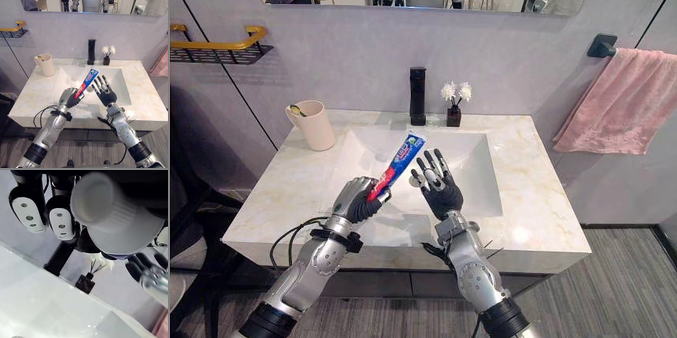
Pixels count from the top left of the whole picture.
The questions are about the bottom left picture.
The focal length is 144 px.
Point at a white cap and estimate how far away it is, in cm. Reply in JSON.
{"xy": [115, 214], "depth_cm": 6.2}
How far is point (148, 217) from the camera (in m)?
0.065
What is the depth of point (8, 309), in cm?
30.2
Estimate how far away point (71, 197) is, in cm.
6.7
